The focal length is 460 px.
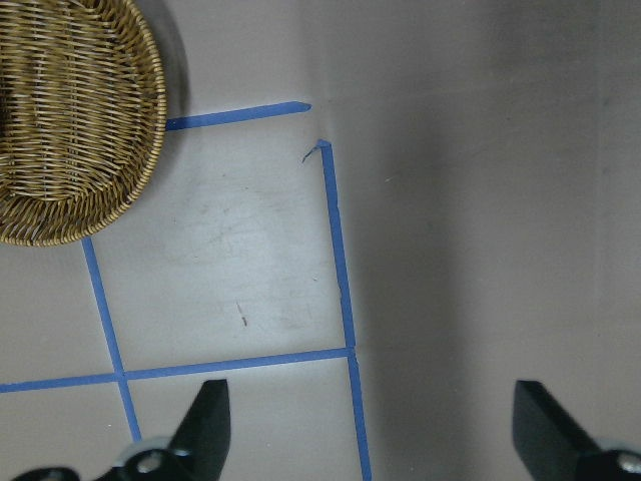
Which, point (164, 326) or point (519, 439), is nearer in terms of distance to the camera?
point (519, 439)

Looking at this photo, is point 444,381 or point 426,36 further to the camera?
point 444,381

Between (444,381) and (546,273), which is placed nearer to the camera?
(546,273)

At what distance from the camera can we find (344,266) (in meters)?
0.439

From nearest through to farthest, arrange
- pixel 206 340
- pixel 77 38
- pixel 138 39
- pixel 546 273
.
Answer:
pixel 138 39 < pixel 77 38 < pixel 546 273 < pixel 206 340

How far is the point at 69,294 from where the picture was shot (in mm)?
455

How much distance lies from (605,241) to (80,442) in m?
0.565

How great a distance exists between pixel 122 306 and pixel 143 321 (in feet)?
0.082

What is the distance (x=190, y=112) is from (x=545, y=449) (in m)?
0.378

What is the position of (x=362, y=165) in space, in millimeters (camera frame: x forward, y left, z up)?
(417, -35, 69)

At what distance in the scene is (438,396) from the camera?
0.467 meters

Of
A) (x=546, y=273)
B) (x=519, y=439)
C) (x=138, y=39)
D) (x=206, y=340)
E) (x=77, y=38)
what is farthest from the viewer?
(x=206, y=340)

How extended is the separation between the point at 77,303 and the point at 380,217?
0.307 metres

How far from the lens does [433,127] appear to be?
0.407 m

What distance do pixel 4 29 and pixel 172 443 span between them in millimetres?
433

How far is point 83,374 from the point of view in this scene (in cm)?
47.6

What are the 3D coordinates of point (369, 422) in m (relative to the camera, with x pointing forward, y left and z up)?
(0.477, -0.047, -0.185)

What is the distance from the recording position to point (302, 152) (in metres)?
0.416

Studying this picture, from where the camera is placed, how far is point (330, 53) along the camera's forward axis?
0.396 m

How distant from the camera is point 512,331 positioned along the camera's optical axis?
0.448 metres

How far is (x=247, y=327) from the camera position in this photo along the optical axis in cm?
45.7

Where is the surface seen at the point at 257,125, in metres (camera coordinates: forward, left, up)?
(0.412, 0.058, 0.103)

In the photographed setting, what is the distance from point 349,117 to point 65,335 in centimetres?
35.2
